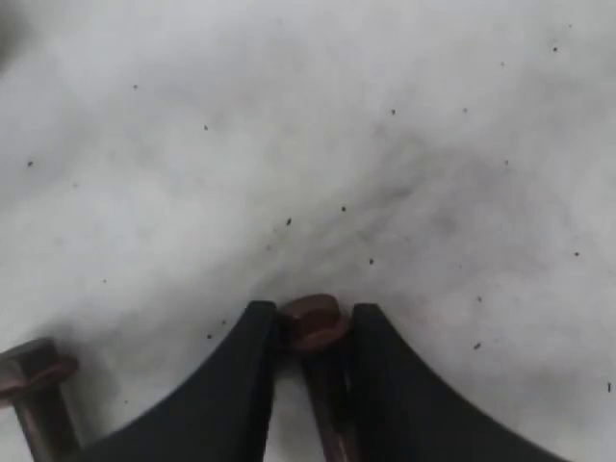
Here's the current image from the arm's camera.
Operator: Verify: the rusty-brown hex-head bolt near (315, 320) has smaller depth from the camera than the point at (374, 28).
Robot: Yes
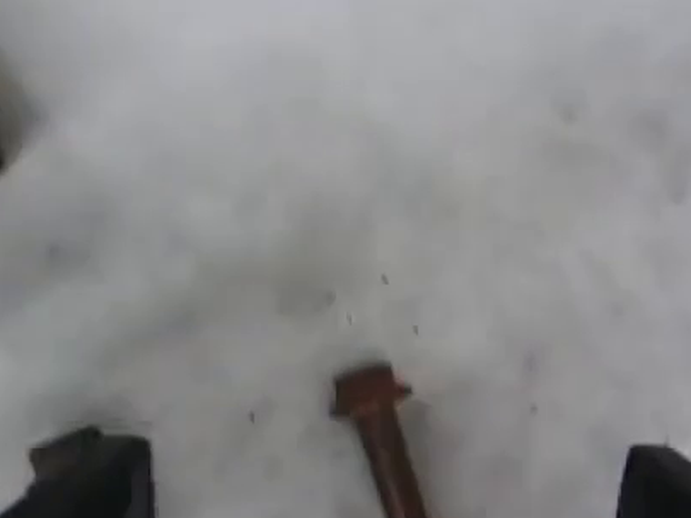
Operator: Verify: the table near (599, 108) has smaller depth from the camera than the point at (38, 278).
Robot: No
